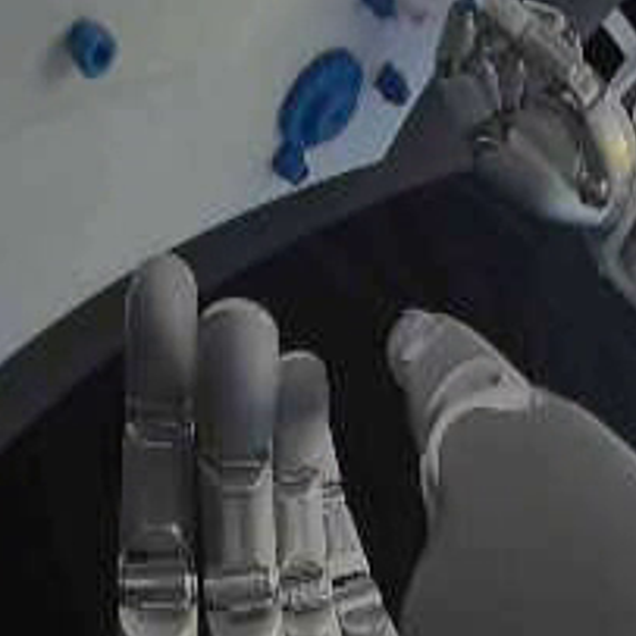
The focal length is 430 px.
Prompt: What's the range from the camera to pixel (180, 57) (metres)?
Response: Approximately 0.18 metres.

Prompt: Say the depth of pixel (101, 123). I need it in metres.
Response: It's roughly 0.17 metres from the lens.

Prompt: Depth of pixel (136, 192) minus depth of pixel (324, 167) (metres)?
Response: Roughly -0.15 metres.

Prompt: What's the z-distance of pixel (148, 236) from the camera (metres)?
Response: Close to 0.25 metres.

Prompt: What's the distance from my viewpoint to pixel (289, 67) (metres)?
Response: Its depth is about 0.24 metres.

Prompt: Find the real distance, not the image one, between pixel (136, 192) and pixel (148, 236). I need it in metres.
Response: Roughly 0.04 metres.

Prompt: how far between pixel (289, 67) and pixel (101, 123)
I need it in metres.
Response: It's about 0.11 metres.

